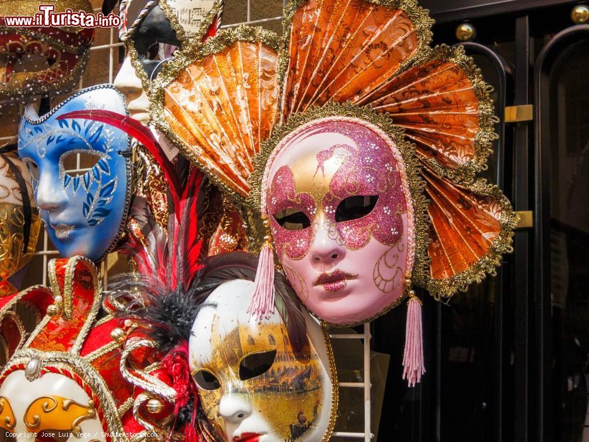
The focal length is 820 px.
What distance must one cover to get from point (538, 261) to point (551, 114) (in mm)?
245

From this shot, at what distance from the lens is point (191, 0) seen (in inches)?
58.4

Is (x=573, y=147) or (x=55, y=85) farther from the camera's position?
(x=55, y=85)

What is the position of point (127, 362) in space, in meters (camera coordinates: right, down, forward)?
(-0.27, 0.22, 1.31)

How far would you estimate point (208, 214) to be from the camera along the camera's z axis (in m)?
1.44

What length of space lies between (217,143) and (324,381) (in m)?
0.42

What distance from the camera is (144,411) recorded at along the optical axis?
1275 mm

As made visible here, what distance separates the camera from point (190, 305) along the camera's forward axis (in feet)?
4.27

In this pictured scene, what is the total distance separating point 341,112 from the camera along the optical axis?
1.24m

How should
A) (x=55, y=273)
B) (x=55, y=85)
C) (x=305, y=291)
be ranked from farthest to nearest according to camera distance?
(x=55, y=85) > (x=55, y=273) > (x=305, y=291)

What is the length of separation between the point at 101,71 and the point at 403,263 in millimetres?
1083

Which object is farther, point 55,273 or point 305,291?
point 55,273

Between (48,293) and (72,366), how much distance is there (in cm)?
22

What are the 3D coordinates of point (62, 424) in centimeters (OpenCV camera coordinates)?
(-38, 33, 133)

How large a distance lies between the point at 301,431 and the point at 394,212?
1.14 ft

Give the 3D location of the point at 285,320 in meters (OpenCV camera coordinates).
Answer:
(-0.01, 0.15, 1.22)

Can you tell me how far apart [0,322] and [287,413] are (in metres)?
0.61

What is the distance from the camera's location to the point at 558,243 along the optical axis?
131 centimetres

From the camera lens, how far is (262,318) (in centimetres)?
120

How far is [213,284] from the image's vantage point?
130cm

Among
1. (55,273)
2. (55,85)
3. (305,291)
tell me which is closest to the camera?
(305,291)

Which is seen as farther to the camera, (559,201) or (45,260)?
(45,260)

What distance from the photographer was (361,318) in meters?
1.19
